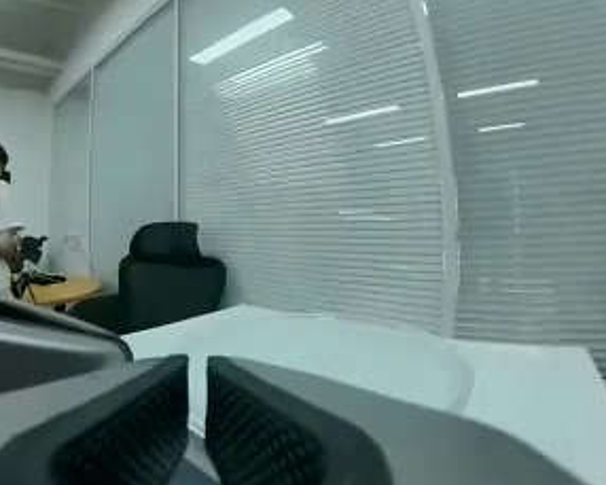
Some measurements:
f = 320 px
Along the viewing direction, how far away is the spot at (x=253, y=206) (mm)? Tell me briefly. It's 1133 mm away.
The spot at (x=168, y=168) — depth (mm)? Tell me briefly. Roughly 1361 mm.
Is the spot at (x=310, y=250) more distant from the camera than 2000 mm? No
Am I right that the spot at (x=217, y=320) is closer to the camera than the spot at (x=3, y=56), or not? Yes
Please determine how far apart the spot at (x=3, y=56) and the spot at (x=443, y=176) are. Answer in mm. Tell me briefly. I'd say 3112 mm.
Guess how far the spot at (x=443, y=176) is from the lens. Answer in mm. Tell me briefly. About 814 mm from the camera.
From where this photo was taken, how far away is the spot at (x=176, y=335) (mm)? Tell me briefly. It's about 355 mm away.
